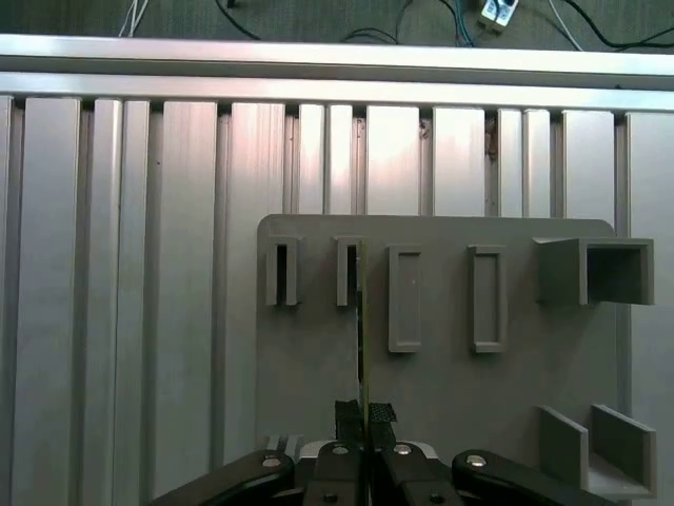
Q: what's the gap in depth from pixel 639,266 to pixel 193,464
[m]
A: 0.031 metres
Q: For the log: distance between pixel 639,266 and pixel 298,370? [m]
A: 0.183 metres
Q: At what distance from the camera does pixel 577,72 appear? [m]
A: 0.249 metres
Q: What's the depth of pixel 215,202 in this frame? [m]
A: 0.244 metres
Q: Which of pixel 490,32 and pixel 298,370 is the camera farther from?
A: pixel 490,32
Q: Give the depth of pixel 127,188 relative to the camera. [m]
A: 0.241 metres
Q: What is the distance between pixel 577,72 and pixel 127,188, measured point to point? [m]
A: 0.276 metres
